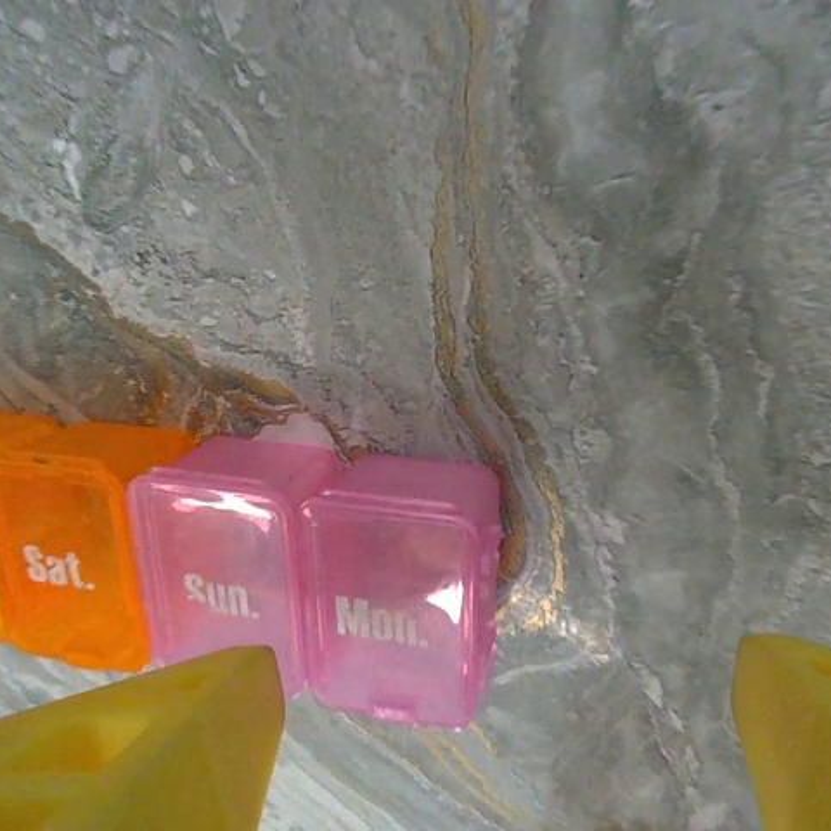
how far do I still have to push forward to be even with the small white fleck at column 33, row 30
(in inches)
Roughly 2.2 in.
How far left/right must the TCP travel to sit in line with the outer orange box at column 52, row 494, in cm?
From here, 7.3 cm to the left.
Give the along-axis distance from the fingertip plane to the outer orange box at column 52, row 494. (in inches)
The outer orange box at column 52, row 494 is 0.9 in ahead.
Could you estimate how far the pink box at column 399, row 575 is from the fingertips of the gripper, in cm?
The pink box at column 399, row 575 is 2.1 cm away.
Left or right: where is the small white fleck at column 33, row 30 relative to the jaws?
Should be left.
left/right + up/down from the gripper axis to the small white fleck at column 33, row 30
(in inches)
The gripper should go 3.0 in to the left and 3.2 in up.
